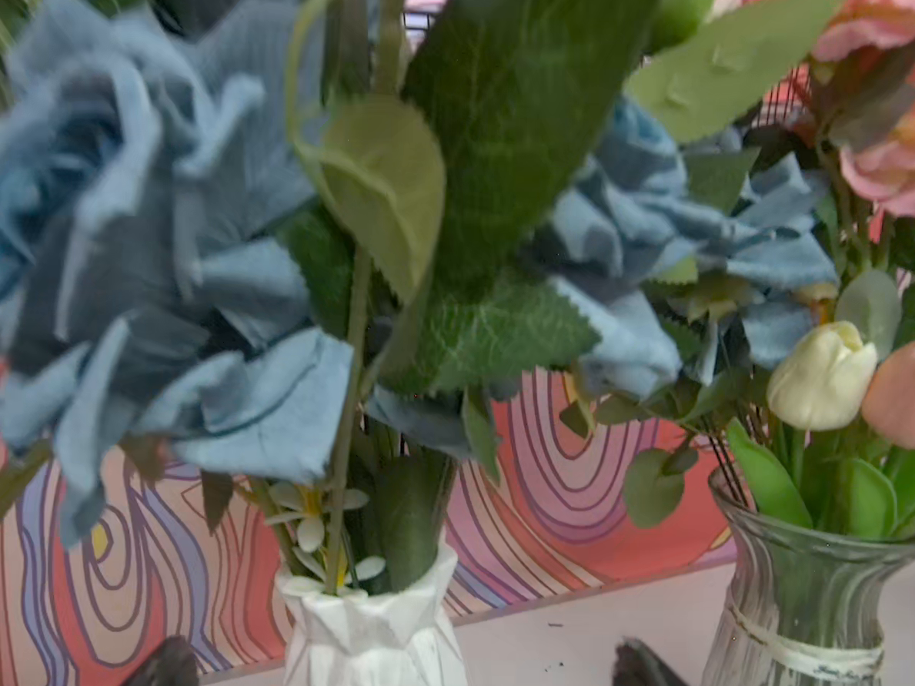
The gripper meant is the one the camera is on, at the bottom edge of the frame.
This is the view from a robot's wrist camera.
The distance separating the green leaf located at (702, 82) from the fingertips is 166 mm.
